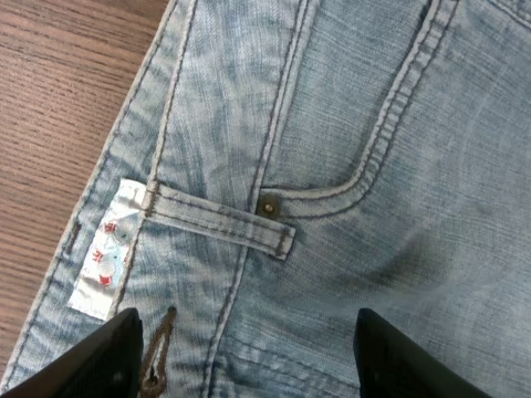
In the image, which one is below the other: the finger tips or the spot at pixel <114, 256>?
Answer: the finger tips
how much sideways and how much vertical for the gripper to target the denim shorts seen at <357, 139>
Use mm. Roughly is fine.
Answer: right 46, then up 28
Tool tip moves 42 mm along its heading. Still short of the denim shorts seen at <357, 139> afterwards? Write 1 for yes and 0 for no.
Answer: 1
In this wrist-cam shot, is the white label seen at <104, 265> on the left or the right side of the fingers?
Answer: left
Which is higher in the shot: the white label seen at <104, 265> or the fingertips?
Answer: the white label seen at <104, 265>
